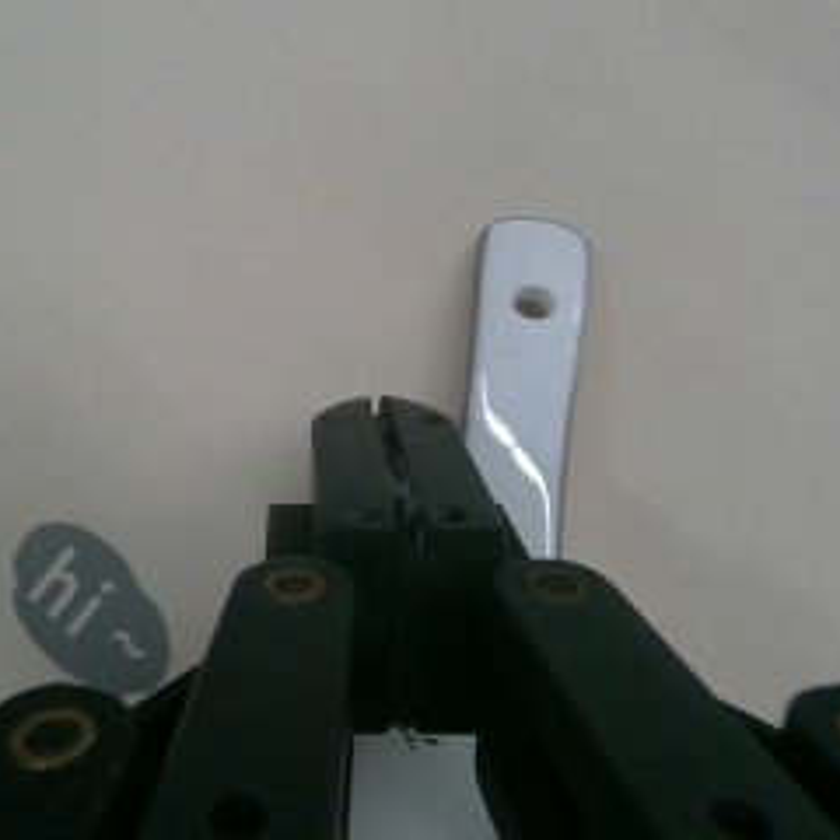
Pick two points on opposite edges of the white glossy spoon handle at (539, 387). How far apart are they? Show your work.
Actual span ≈ 1.7 cm
Opposite edges: (472, 382), (576, 391)
Apparent span = sqrt((576 - 472)^2 + (391 - 382)^2) = 104 px
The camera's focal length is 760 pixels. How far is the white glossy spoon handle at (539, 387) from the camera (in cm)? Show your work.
Depth = focal length * actual span / apparent span = 760 * 1.7 / 104 = 12.4 cm
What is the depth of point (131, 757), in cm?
5.4
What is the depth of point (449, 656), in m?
0.077
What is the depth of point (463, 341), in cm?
12.8
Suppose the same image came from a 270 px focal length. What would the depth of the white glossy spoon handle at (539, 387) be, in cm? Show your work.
Depth = focal length * actual span / apparent span = 270 * 1.7 / 104 = 4.4 cm
